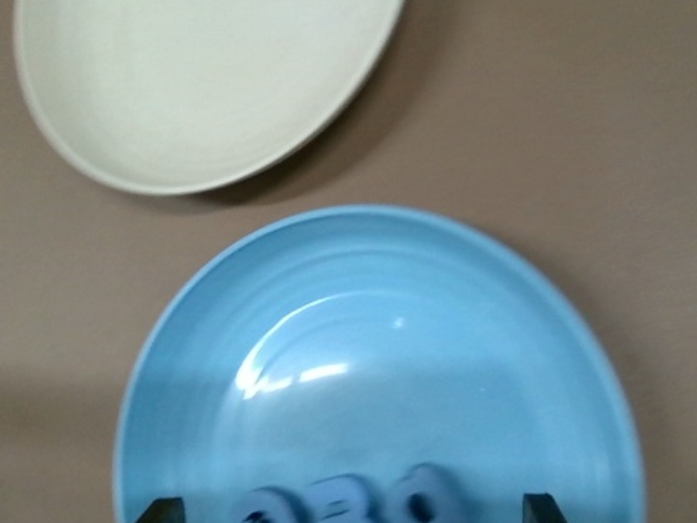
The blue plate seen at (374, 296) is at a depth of 221 mm.
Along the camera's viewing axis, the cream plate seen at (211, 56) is 274 mm out.
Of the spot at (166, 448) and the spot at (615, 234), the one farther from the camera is the spot at (166, 448).
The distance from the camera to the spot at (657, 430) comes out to 184 mm.
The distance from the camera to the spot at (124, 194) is 286 mm.
